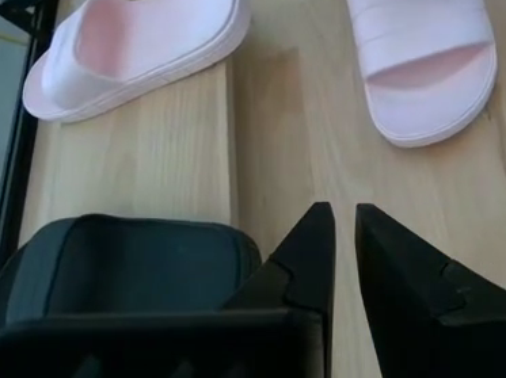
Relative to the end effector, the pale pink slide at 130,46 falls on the left.
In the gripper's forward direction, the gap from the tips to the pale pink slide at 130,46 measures 13 in.
